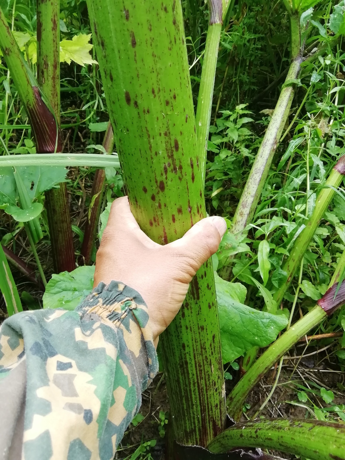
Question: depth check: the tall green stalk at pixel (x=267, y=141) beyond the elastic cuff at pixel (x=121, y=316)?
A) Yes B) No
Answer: A)

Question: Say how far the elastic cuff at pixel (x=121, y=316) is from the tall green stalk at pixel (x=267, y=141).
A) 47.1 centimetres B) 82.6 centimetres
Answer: A)

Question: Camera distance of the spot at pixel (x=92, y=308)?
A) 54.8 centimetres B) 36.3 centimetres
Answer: B)

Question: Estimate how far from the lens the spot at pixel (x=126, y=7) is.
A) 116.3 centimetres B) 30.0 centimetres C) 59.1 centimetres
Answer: B)

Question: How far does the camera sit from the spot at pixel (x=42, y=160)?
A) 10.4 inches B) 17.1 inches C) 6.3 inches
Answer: B)

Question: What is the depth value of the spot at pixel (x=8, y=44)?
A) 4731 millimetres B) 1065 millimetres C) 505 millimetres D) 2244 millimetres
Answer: C)

